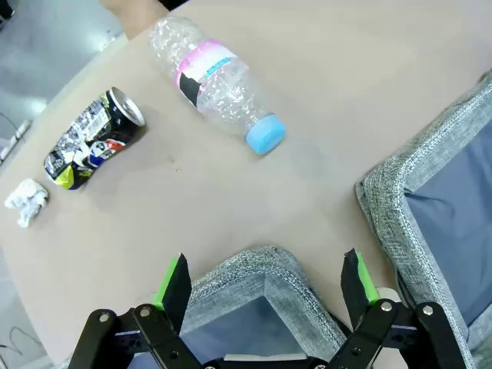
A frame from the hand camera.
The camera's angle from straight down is 12 deg.
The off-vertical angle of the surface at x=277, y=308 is 77 deg.
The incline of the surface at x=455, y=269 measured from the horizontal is 2 deg.
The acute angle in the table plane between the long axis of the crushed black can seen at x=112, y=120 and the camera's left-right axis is 35 deg.
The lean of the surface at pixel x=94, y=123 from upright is 77 deg.
